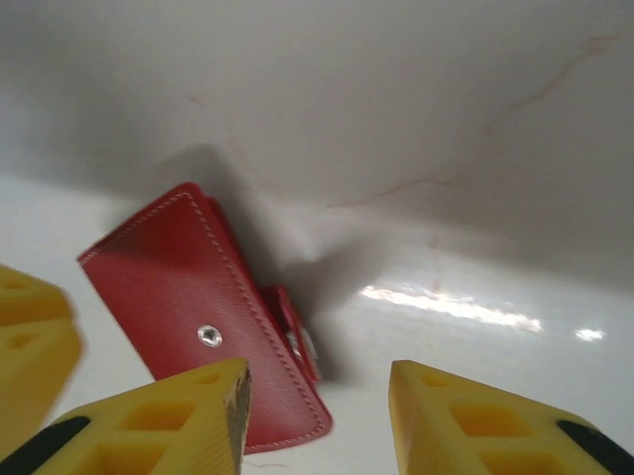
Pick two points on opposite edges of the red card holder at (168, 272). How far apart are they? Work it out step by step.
Physical span: about 10.4 cm
Edge pixels: (139, 212), (294, 446)
Span in the image = sqrt((294 - 139)^2 + (446 - 212)^2) = 281 px
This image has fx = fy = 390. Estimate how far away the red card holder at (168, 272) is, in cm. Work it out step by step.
Depth = focal length * physical span / span in the image = 390 * 10.4 / 281 = 14.4 cm
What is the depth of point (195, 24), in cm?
13.0
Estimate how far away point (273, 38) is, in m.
0.121
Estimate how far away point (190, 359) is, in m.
0.153
